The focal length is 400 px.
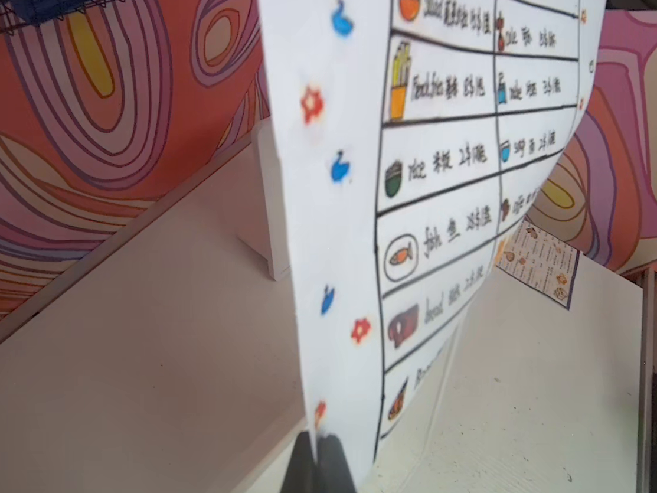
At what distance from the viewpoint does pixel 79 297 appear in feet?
1.615

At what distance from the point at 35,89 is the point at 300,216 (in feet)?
1.490

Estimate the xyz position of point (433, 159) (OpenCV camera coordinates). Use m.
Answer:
(0.030, -0.024, 0.116)

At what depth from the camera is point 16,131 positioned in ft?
1.285

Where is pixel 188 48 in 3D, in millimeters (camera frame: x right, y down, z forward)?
(-197, -259, 537)

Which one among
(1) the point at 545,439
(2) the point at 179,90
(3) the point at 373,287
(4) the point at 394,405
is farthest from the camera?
(2) the point at 179,90

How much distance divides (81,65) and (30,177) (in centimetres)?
13.0

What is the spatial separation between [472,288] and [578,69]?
0.119 meters

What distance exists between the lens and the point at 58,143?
1.440ft

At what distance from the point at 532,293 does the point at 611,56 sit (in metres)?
0.341

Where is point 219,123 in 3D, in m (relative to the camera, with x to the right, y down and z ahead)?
(-0.190, -0.201, 0.673)

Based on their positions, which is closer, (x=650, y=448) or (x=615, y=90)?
(x=650, y=448)

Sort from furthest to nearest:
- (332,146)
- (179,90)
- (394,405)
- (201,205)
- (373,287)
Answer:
1. (201,205)
2. (179,90)
3. (394,405)
4. (373,287)
5. (332,146)

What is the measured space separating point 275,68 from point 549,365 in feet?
2.067

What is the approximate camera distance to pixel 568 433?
0.524 meters

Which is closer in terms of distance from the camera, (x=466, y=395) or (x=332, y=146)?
(x=332, y=146)

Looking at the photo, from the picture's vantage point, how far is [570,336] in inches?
24.08

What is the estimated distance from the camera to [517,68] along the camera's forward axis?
0.489 feet

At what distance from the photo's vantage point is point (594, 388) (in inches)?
22.44

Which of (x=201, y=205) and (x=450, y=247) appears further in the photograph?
(x=201, y=205)

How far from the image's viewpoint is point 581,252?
726mm

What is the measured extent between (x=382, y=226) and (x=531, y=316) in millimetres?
602

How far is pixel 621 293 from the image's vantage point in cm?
68.7
